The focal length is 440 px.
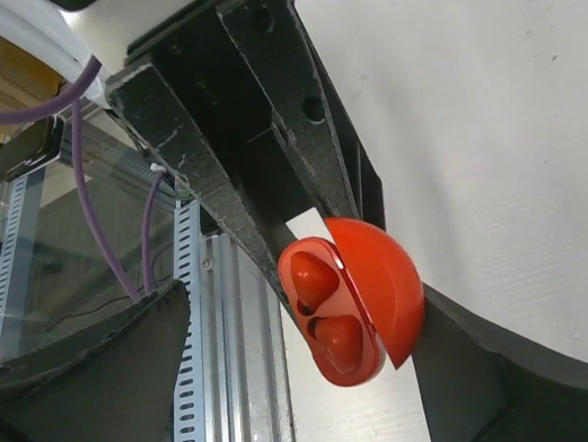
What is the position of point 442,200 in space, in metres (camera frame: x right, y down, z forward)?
(0.119, -0.016, 0.348)

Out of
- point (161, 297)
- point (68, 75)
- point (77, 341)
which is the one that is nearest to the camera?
point (77, 341)

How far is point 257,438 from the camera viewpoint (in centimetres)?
36.0

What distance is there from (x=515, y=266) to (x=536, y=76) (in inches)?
6.11

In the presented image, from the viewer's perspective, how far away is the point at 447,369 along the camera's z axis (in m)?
0.104

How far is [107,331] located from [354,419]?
0.273 metres

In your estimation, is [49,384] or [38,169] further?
[38,169]

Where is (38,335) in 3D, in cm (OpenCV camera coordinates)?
(-35.1, 15.7, 60.0)

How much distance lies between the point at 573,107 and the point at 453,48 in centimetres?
12.0

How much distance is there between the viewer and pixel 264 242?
158mm

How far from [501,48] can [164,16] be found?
31.3cm

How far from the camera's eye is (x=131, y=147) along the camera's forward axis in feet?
2.072

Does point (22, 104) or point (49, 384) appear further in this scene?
point (22, 104)

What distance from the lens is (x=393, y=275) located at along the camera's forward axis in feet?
0.384

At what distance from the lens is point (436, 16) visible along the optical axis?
0.415 m

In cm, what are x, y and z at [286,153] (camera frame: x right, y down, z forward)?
(-0.3, -2.8, 18.6)

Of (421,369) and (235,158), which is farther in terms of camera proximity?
(235,158)

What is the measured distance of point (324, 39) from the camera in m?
0.485

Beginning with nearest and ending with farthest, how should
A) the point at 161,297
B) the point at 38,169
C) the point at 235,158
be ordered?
1. the point at 161,297
2. the point at 235,158
3. the point at 38,169

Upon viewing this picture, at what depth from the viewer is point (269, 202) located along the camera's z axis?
192 mm

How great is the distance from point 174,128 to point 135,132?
13 millimetres

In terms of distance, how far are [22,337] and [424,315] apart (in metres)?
0.657

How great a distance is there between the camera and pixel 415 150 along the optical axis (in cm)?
37.7
